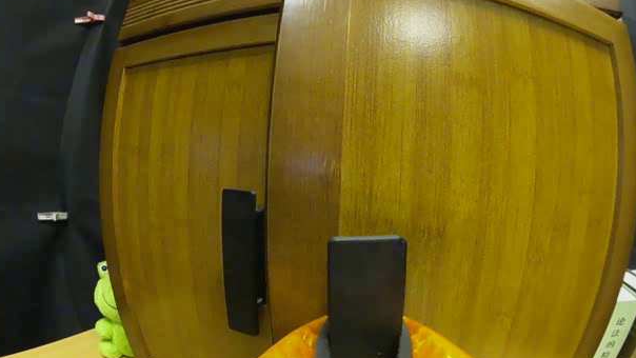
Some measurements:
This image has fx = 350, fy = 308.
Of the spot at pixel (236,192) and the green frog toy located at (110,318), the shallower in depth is the spot at pixel (236,192).
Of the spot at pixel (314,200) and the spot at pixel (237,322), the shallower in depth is the spot at pixel (314,200).
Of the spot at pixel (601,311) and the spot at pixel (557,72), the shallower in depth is the spot at pixel (557,72).
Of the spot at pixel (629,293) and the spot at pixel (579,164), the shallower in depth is the spot at pixel (579,164).
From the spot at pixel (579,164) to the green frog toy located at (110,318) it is 0.708 m.
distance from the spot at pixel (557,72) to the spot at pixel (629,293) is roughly 0.373 m
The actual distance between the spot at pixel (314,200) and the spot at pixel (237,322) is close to 0.198 m.
